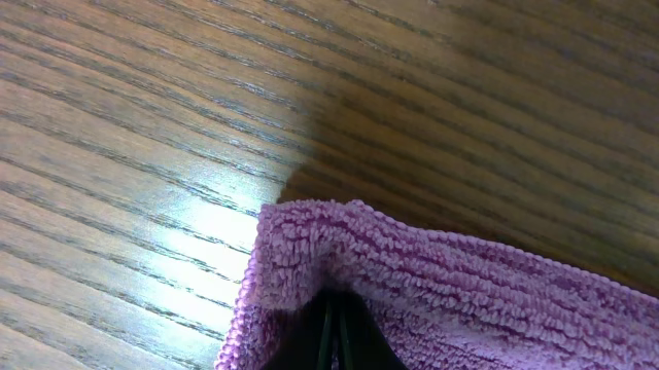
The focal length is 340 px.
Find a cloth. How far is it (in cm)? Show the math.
Pixel: (443, 288)
Edge pixels: (241, 284), (619, 284)
Size in the image = 619 - 241 = 378 px
Real size ≈ 10.1 cm
Distance = focal length * real size / size in the image = 340 * 10.1 / 378 = 9.1 cm
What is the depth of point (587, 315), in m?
0.088
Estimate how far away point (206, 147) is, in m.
0.089
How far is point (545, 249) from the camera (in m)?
0.092
